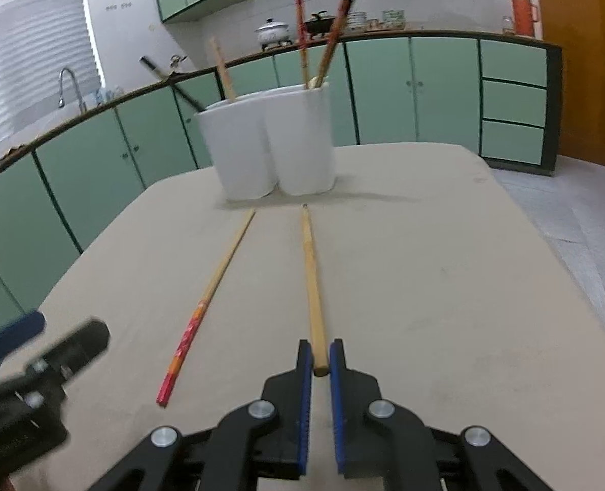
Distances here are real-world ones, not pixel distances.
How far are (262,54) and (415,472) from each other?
6.889ft

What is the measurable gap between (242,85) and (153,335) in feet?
6.77

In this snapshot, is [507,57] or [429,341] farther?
[507,57]

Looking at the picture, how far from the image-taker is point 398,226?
270 mm

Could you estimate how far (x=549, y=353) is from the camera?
0.13 metres

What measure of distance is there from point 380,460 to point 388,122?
182.7 centimetres

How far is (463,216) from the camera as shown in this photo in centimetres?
26.6

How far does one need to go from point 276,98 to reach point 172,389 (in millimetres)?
274

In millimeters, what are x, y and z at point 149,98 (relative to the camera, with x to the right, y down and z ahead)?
(-866, -847, 1467)

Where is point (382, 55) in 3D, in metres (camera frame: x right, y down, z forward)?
(0.413, -1.042, 1.422)

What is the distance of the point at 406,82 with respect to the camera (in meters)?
1.46

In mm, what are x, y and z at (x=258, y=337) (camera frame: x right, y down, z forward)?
(-29, 60, 196)

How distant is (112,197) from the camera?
1.37m

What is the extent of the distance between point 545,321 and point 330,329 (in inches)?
5.72

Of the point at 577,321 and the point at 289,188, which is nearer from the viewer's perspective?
the point at 577,321

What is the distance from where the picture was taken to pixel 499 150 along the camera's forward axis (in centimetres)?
141.6

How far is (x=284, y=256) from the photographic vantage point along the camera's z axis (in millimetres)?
265

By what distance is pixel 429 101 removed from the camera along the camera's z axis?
1.46m

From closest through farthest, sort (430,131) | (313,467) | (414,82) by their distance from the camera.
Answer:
(313,467), (414,82), (430,131)

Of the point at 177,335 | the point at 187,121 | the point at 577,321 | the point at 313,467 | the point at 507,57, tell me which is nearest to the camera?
the point at 313,467

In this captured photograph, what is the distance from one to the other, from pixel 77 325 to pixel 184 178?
34.5 cm

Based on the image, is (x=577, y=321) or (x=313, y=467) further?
(x=577, y=321)

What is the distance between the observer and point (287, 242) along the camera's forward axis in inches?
11.14
